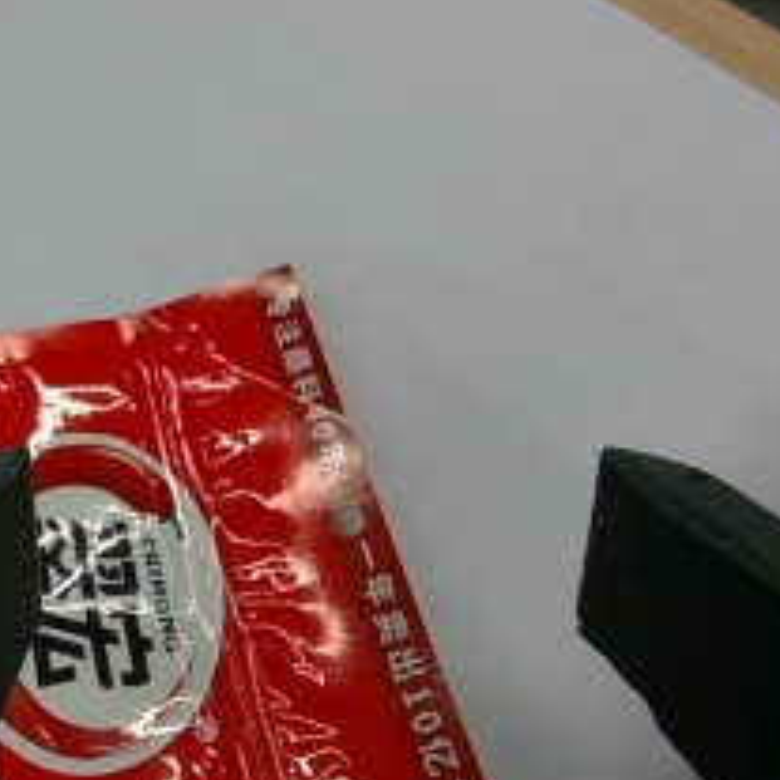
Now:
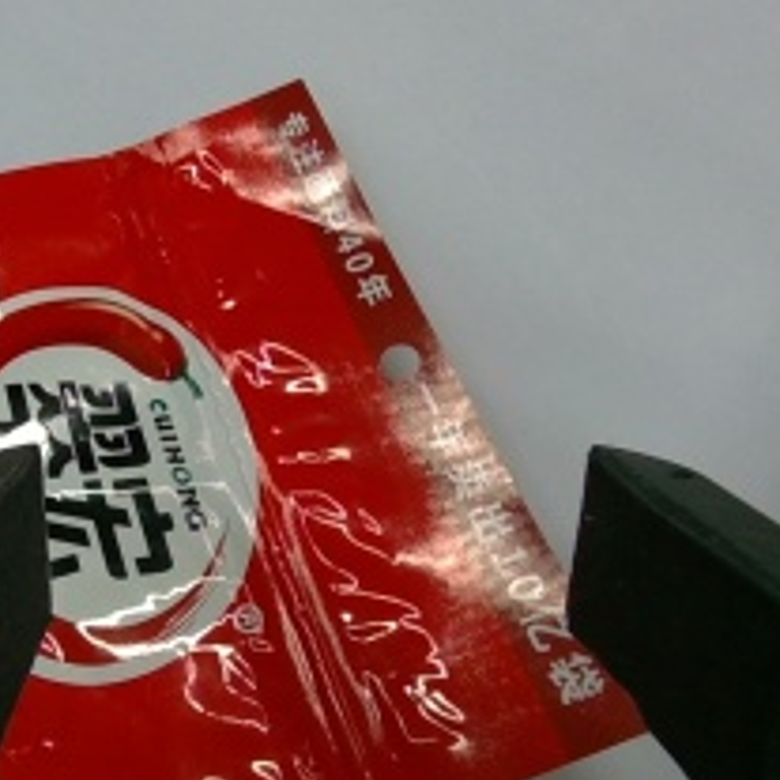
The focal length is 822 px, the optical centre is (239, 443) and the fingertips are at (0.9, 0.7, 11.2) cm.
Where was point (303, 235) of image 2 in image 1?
[278, 402]
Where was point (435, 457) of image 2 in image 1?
[366, 606]
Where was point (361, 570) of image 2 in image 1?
[299, 694]
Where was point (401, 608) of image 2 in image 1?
[325, 730]
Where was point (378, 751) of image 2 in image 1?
out of view
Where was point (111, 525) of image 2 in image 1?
[103, 643]
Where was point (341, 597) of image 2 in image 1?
[280, 717]
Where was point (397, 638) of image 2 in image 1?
[320, 755]
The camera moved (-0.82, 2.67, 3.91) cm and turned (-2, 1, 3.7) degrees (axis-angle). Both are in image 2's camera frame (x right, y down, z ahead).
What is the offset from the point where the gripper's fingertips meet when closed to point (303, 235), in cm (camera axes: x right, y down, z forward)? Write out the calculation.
Same point in image 1: (278, 402)
Lens distortion: small
Without the rotation = (278, 402) rotated by (2, -1, -3.7) degrees = (260, 371)
Shift in y = 371 - 235 = 136 px
Pixels from centre = 371 - 443 = -72 px
Depth = (focal length · move down - pixels from centre · move ahead) / shift = (822 · 2.67 - (-72) · 3.91) / 136 = (2194.74 - (-281.52)) / 136 = 2476.26 / 136 = 18.2 cm
Right of the camera = (x - centre x) · depth / focal length = (303 - 239) · 18.2 / 822 = 1.4 cm
Down from the camera = (y - centre y) · depth / focal length = (235 - 443) · 18.2 / 822 = -4.6 cm
From the fingertips = (right, down, depth) - fingertips = (1.4, -4.6, 18.2) - (0.9, 0.7, 11.2) = (0.5, -5.3, 7.0) cm
Between the fingers? no
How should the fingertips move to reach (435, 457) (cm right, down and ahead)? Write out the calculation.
Same point in image 1: (366, 606)
Lens distortion: small
Without the rotation = (366, 606) rotated by (2, -1, -3.7) degrees = (360, 568)
Shift in y = 568 - 457 = 111 px
Pixels from centre = 568 - 443 = 125 px
Depth = (focal length · move down - pixels from centre · move ahead) / shift = (822 · 2.67 - 125 · 3.91) / 111 = (2194.74 - 488.75) / 111 = 1705.99 / 111 = 15.4 cm
Right of the camera = (x - centre x) · depth / focal length = (435 - 239) · 15.4 / 822 = 3.7 cm
Down from the camera = (y - centre y) · depth / focal length = (457 - 443) · 15.4 / 822 = 0.3 cm
From the fingertips = (right, down, depth) - fingertips = (3.7, 0.3, 15.4) - (0.9, 0.7, 11.2) = (2.8, -0.4, 4.2) cm
Between the fingers? no
